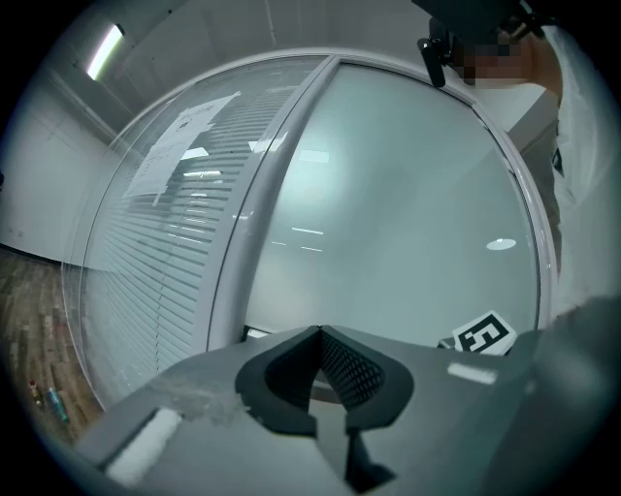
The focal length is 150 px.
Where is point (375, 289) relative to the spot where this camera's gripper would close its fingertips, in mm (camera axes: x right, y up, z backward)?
(299, -144, -586)

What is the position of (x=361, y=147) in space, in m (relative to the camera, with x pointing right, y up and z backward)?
(0.334, 0.730, -0.886)

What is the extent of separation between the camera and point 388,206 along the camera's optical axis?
30.79 inches

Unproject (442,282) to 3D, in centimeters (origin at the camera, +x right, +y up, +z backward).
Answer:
(74.9, -18.7, -68.2)

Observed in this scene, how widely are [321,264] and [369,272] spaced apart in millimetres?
247

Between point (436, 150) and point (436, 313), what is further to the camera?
point (436, 150)

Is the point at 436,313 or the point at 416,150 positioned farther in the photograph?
the point at 416,150

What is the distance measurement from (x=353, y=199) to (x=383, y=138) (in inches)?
25.77

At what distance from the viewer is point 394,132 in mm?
916

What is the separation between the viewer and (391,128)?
3.042 ft

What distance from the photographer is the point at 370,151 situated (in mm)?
875

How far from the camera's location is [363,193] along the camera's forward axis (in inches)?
31.87

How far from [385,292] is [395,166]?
2.702 ft

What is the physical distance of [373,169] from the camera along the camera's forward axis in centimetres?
84.1

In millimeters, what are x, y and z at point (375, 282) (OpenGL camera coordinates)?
(308, -163, -703)

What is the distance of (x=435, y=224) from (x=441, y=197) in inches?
9.76

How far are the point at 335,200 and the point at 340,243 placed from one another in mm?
262

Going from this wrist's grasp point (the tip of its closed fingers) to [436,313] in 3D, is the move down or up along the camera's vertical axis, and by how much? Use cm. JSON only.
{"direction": "down", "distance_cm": 30.1}

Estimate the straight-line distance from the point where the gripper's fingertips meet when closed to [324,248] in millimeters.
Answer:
653

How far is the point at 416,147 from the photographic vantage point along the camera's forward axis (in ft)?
2.863

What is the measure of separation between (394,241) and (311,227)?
1.503 ft

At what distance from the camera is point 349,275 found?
2.364 ft

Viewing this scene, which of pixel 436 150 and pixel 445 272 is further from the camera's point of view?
pixel 436 150

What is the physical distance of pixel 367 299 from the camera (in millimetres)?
689
